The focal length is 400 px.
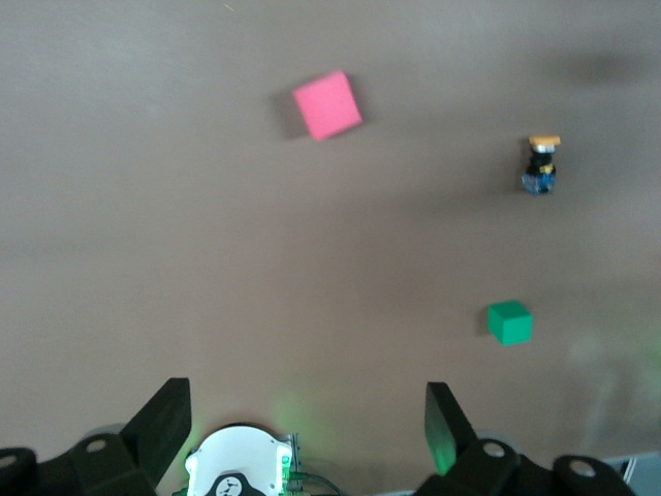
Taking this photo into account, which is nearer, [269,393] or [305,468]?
[269,393]

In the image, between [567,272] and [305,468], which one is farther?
[305,468]

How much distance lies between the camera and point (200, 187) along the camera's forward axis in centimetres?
53.3

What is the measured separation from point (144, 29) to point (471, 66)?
403mm

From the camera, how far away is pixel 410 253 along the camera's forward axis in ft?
2.018

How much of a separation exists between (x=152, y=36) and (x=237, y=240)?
0.875 feet

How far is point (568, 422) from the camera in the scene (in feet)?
2.686

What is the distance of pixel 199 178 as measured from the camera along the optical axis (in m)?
0.528

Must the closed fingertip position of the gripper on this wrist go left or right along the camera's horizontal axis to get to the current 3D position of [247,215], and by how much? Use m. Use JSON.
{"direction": "left", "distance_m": 0.110}

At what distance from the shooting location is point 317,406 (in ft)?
2.326

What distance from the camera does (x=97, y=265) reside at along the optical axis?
0.555 meters

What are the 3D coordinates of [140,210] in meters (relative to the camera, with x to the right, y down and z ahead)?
(-0.258, -0.056, 0.533)

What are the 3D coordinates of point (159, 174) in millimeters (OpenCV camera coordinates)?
(-227, -102, 519)

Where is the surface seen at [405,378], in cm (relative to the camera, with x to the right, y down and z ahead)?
(12.8, 22.5, 71.2)

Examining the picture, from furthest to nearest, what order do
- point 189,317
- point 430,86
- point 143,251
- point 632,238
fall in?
point 632,238
point 189,317
point 143,251
point 430,86

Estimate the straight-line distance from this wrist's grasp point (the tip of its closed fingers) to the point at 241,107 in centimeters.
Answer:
42.9

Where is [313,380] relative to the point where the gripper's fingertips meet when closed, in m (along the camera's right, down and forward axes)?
(-0.024, 0.157, 0.521)

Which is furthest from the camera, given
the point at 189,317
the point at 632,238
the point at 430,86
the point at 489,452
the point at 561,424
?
the point at 561,424

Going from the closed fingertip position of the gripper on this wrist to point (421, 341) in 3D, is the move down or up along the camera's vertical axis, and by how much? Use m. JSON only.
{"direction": "down", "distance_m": 0.090}

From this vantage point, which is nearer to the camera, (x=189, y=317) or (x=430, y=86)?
(x=430, y=86)

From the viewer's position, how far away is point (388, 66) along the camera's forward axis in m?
0.506

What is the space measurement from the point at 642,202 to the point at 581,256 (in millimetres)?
124

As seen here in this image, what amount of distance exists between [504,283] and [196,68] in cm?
55.5

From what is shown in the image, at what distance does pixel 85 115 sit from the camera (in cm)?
48.0

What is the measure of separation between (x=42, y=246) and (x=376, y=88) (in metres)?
0.491

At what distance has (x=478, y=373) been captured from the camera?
731 millimetres

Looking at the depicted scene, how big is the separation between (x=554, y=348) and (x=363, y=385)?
1.182ft
